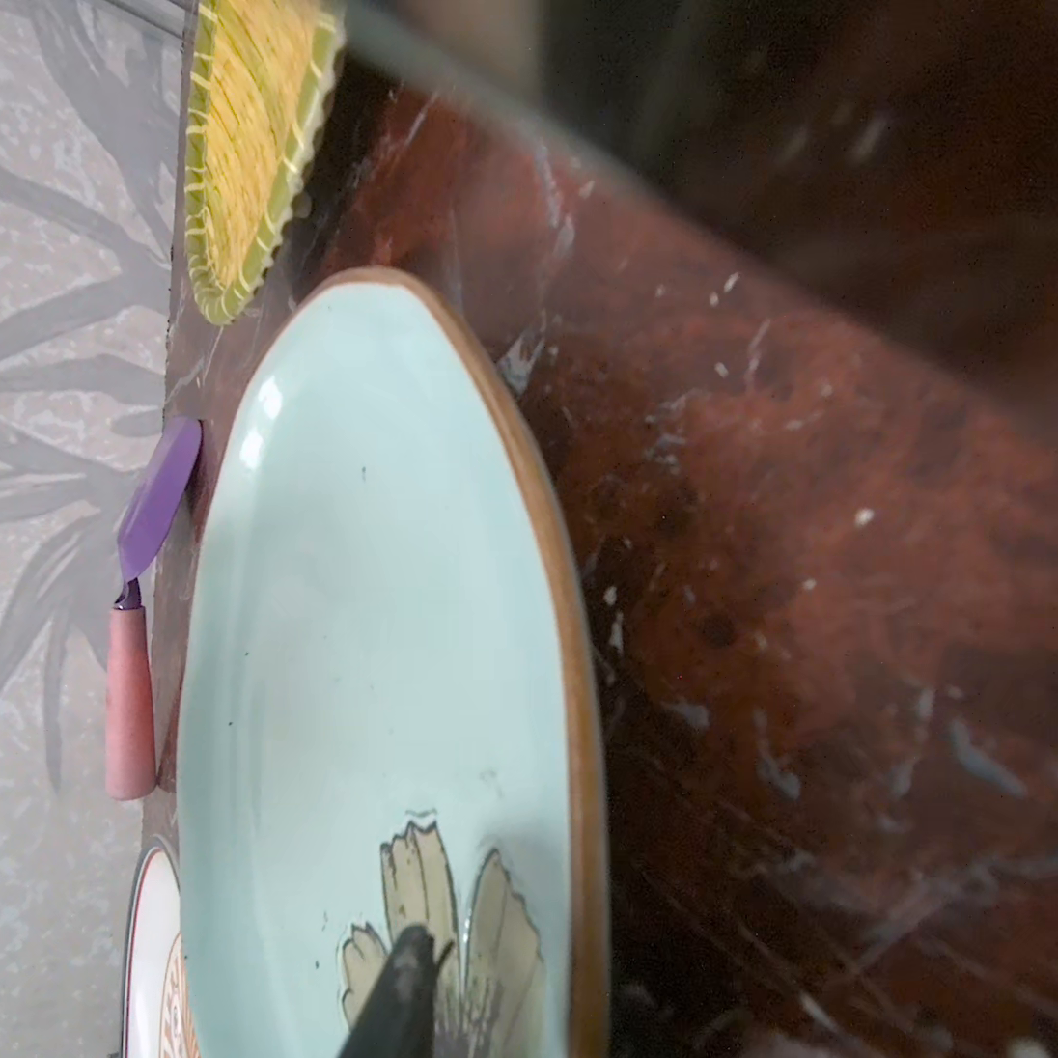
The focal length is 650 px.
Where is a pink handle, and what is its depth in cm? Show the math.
Pixel: (130, 682)
Opposite edges: (131, 609), (131, 799)
Apparent span = 799 - 609 = 190 px
True span ≈ 9.8 cm
Depth = focal length * true span / apparent span = 650 * 9.8 / 190 = 33.5 cm
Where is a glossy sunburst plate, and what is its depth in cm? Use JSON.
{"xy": [265, 54], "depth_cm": 24.1}
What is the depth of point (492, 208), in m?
0.131
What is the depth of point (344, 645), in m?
0.154
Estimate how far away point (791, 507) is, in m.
0.077
